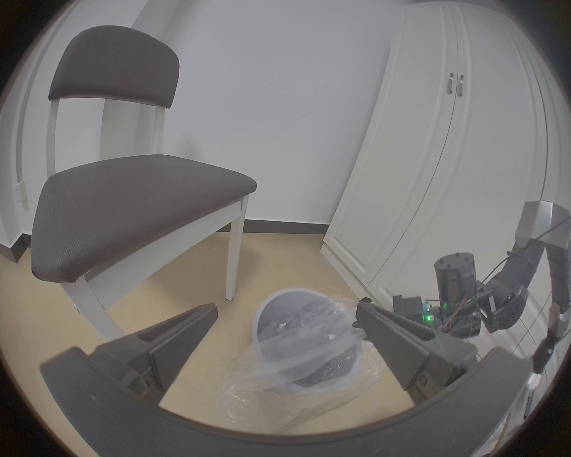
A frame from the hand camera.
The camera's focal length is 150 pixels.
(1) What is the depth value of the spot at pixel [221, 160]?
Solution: 0.682 meters
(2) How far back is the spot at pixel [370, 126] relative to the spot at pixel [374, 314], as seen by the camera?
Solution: 0.562 meters
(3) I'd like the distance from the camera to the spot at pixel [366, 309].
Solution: 0.077 meters
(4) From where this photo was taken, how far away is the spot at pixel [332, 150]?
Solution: 0.875 meters
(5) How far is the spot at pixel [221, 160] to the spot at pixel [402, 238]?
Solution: 0.874 meters
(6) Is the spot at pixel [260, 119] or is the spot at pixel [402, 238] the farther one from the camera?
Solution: the spot at pixel [260, 119]
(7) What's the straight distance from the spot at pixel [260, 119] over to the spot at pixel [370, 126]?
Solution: 0.556 meters
